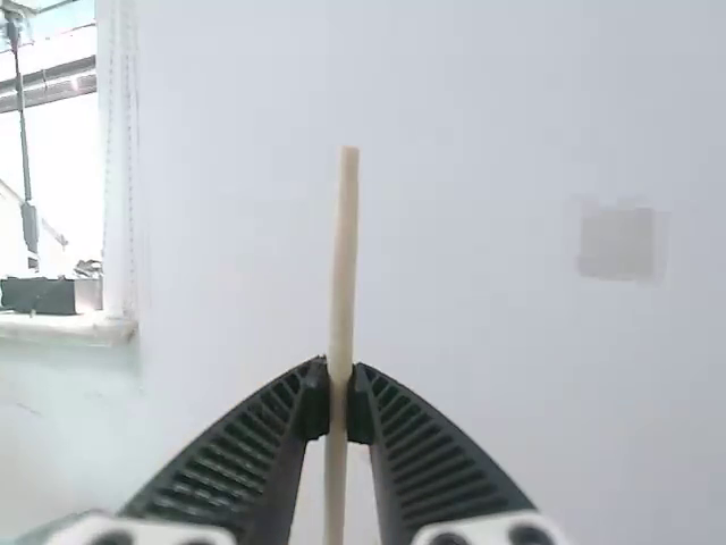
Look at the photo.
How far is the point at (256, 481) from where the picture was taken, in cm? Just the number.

8.7

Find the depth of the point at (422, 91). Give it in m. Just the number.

0.462

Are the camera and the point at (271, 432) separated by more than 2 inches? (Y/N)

Y

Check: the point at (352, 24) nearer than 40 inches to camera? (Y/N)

Y

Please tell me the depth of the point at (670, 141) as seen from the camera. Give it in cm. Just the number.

38.6

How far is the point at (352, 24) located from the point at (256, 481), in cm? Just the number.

48.0

